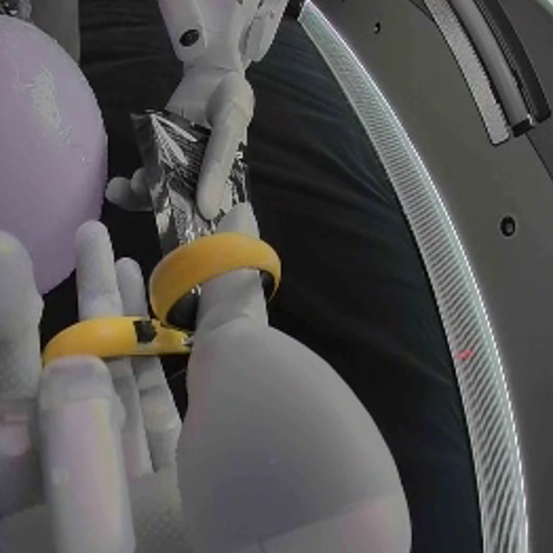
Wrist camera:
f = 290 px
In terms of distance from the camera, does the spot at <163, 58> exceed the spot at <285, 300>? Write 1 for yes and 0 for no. 1
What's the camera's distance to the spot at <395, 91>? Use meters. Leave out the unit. 1.64
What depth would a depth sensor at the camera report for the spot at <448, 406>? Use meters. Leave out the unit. 1.16
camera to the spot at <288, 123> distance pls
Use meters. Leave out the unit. 1.43
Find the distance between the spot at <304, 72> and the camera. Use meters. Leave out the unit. 1.86
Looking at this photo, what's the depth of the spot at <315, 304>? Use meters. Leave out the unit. 1.03
